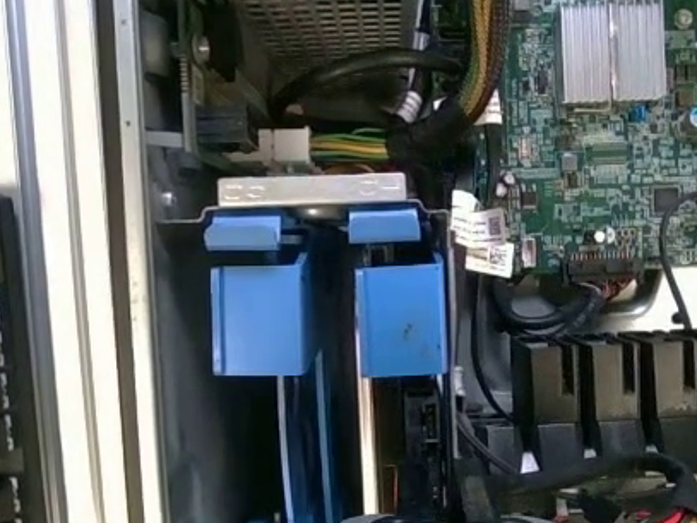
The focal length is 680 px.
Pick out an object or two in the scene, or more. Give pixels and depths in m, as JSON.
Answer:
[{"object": "metal bracket", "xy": [303, 189], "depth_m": 0.161}, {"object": "disk", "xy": [405, 318], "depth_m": 0.160}]

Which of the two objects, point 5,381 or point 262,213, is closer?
point 262,213

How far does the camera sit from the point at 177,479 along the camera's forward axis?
0.16 meters

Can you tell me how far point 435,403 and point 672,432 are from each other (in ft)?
0.33

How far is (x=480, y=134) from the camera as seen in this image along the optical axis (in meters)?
0.25

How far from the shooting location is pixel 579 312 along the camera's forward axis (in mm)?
283

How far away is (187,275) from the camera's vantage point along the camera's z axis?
0.554 feet

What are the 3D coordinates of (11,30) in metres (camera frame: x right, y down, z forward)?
(-0.160, -0.110, 0.329)

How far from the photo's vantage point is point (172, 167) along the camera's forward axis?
167mm

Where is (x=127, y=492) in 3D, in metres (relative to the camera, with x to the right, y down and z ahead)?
(-0.108, 0.113, 0.332)

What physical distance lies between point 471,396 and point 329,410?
11.4 centimetres

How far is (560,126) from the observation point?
292 mm

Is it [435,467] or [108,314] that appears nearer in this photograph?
[435,467]

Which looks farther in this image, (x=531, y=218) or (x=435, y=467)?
(x=531, y=218)

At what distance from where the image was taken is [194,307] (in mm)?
173

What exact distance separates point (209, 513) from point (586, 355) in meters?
0.13

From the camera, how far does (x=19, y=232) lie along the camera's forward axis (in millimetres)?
330

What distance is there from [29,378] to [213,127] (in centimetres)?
21.1
